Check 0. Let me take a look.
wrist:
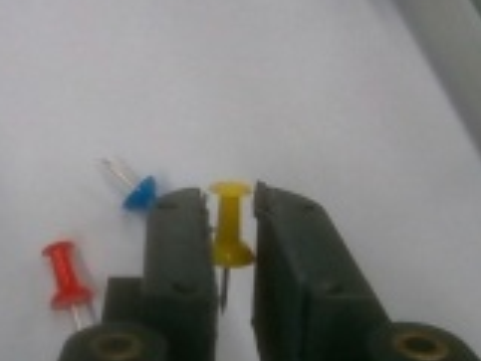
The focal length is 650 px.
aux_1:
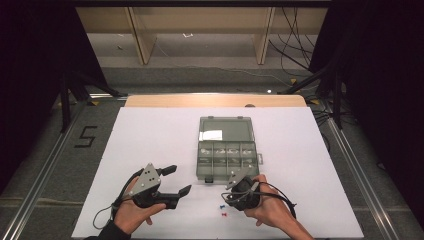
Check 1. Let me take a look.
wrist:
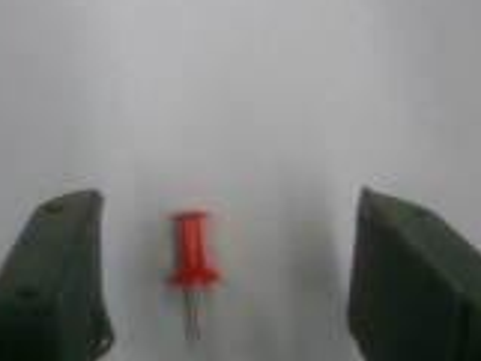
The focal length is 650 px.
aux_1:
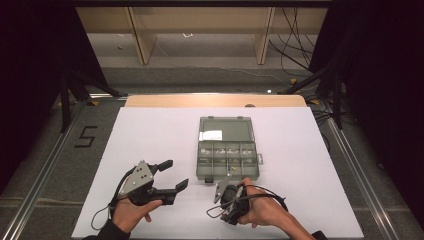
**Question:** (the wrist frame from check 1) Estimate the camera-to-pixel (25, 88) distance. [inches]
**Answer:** 4.7 inches

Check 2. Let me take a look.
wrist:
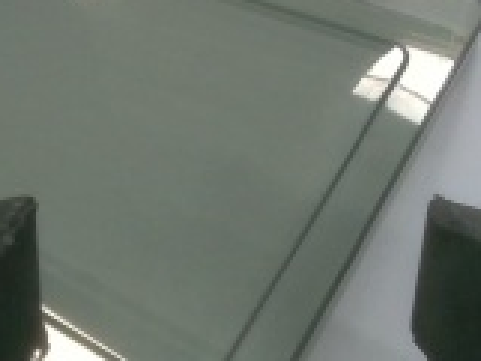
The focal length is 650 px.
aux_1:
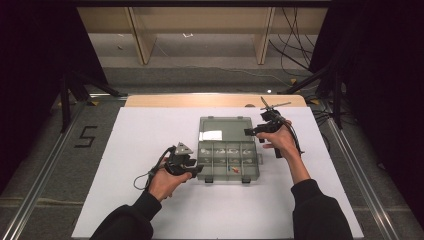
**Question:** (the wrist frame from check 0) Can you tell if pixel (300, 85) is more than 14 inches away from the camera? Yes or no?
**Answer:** no

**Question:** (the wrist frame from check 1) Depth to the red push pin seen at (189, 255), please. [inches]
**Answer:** 4.6 inches

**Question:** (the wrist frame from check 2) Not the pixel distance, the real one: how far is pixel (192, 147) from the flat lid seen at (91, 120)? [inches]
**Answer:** 1.3 inches

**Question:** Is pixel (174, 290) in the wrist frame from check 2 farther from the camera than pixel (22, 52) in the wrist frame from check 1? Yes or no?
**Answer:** yes

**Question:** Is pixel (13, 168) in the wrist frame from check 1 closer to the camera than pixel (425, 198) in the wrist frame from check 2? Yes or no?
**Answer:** yes

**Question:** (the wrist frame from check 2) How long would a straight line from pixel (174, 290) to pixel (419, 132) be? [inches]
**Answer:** 2.9 inches

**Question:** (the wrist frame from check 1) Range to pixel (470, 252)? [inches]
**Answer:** 3.2 inches

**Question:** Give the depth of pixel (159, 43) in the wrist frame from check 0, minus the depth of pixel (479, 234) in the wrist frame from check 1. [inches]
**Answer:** 1.0 inches

